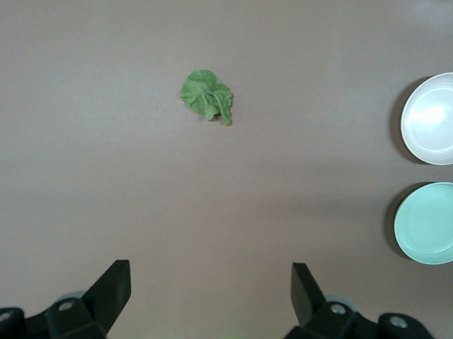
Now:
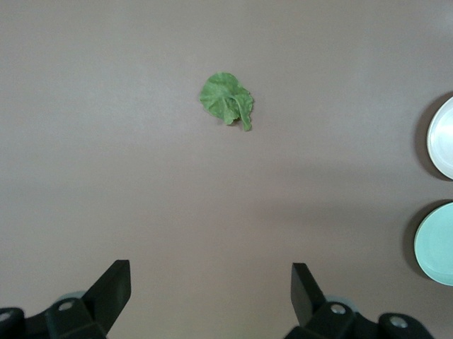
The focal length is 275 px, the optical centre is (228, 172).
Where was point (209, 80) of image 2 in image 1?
[189, 78]
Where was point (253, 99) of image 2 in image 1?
[232, 95]
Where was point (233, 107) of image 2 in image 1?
[212, 103]
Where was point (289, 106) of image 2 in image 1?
[268, 100]
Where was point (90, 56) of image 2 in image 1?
[72, 59]
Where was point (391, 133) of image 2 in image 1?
[367, 120]
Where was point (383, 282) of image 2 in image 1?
[367, 265]
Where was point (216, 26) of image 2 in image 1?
[192, 25]
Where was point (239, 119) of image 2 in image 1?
[219, 114]
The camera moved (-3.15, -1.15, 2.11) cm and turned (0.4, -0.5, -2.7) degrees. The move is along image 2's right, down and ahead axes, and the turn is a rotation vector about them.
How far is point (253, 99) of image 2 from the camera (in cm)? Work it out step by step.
Same point in image 1: (232, 95)
Lens distortion: small
Corrected for the turn = (232, 95) rotated by (-0.4, 0.5, 2.7) degrees = (238, 97)
Parallax in x = 238 − 253 = -15 px
Pixels from centre = 238 − 228 = 10 px
Depth = (focal length × move right − pixels from centre × move ahead) ÷ parallax = (275 × (-3.15) − 10 × 2.11) ÷ (-15) = (-866.25 − 21.1) ÷ (-15) = -887.35 ÷ (-15) = 59.2 cm
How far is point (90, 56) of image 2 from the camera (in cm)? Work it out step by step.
Same point in image 1: (72, 59)
Lens distortion: small
Corrected for the turn = (72, 59) rotated by (-0.4, 0.5, 2.7) degrees = (81, 55)
Parallax in x = 81 − 90 = -9 px, too small to triangulate
Depth by eye ≈ 58.5 cm
